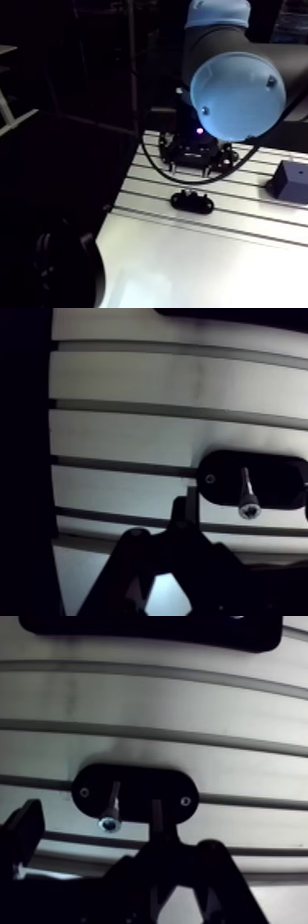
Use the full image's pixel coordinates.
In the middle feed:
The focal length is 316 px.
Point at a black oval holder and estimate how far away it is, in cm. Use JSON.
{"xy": [256, 478], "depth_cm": 24.8}
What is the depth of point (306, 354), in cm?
23.2
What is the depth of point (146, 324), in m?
0.226
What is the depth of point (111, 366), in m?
0.235
